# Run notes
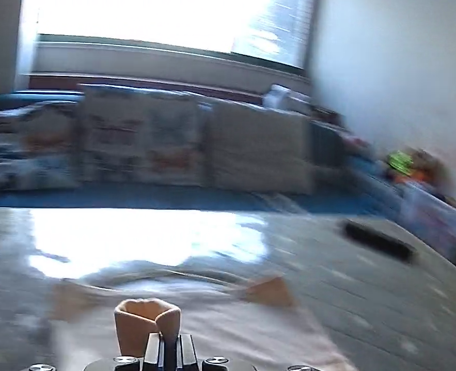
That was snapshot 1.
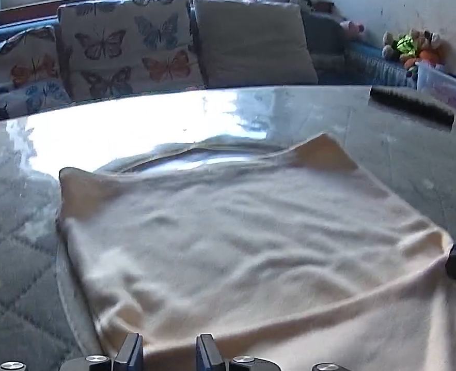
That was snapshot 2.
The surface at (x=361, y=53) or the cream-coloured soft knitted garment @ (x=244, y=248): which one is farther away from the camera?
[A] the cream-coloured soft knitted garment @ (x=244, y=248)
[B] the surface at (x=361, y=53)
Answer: [B] the surface at (x=361, y=53)
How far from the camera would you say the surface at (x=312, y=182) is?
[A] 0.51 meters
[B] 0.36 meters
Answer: [B] 0.36 meters
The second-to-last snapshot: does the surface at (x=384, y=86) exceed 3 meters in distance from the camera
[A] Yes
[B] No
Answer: [B] No
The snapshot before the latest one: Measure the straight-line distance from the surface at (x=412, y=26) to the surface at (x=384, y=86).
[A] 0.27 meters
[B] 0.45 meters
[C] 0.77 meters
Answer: [B] 0.45 meters
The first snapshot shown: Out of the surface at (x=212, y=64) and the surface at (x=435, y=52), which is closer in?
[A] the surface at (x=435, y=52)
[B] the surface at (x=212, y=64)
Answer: [A] the surface at (x=435, y=52)
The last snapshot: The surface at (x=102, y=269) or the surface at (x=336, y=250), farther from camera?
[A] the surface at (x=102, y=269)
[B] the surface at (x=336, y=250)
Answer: [B] the surface at (x=336, y=250)
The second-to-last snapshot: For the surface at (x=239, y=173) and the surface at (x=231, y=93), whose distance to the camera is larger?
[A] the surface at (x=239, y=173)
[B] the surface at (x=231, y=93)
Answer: [B] the surface at (x=231, y=93)
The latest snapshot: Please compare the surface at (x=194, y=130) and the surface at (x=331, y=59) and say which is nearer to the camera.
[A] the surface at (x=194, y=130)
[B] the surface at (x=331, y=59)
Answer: [A] the surface at (x=194, y=130)
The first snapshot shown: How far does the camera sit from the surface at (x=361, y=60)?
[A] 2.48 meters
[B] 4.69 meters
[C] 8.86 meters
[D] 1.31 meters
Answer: [A] 2.48 meters
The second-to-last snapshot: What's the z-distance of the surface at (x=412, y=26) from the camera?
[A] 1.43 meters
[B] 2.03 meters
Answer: [B] 2.03 meters
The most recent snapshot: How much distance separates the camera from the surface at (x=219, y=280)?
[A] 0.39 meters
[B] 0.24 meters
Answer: [B] 0.24 meters
